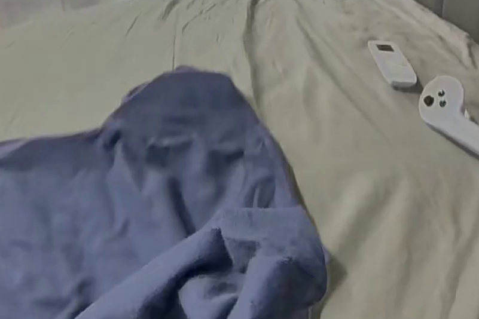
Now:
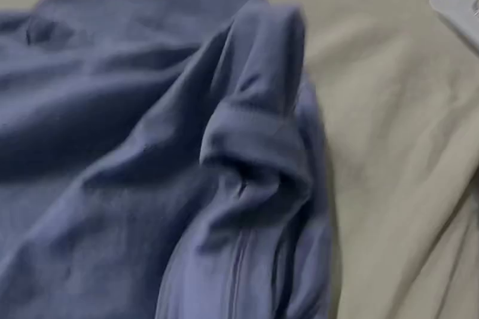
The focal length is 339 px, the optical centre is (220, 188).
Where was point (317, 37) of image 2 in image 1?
[326, 228]
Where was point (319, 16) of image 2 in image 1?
[323, 197]
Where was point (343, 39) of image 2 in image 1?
[349, 220]
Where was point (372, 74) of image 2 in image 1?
[380, 251]
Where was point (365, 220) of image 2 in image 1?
out of view
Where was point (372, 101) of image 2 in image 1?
[384, 284]
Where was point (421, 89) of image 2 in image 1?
[426, 245]
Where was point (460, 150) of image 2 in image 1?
[467, 297]
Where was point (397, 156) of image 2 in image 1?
out of view
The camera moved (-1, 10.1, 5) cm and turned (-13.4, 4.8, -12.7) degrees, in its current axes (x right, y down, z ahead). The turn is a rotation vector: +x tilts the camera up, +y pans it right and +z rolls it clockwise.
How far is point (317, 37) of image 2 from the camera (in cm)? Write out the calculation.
Same point in image 1: (326, 228)
Lens distortion: too large to triangulate
Depth ≈ 24.5 cm
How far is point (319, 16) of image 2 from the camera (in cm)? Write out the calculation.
Same point in image 1: (323, 197)
Lens distortion: too large to triangulate
Depth ≈ 26.0 cm
